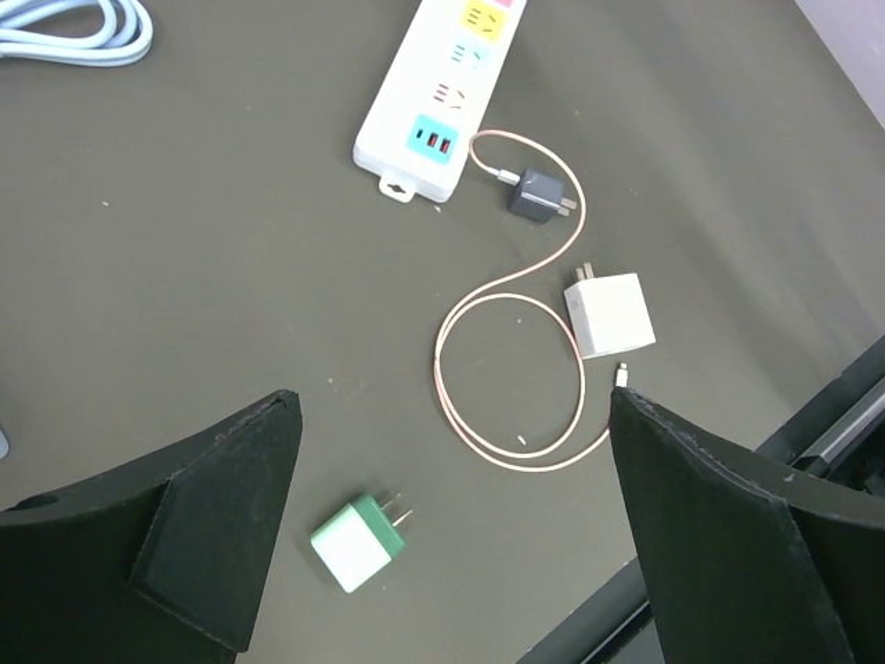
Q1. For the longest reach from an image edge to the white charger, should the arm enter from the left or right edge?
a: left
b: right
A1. a

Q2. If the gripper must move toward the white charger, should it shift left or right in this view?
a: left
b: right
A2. b

